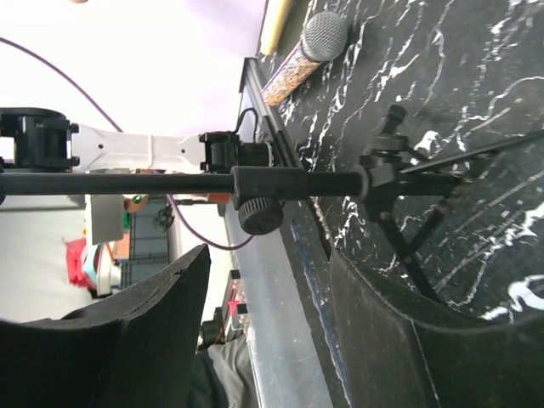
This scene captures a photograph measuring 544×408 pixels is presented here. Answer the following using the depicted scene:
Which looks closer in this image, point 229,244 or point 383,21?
point 383,21

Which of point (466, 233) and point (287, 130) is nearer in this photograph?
point (466, 233)

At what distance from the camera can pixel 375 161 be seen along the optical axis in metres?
0.19

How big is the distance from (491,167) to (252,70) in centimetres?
66.3

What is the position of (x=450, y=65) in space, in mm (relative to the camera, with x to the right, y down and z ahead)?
(135, -107, 250)

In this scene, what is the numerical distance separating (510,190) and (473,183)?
0.03 m

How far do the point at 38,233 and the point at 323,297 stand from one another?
9.949ft

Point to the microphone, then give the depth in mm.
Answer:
[308,52], 382 mm

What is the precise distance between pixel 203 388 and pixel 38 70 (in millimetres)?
897

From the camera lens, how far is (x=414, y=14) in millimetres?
283

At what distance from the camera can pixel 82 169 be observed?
46.5cm

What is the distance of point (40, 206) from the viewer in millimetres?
2859

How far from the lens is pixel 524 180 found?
0.663 ft

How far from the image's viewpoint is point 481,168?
0.751 feet

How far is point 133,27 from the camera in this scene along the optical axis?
689 millimetres

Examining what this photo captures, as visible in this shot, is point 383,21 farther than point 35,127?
No

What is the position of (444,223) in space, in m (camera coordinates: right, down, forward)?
(0.136, 0.013, 0.260)

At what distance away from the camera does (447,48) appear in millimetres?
252
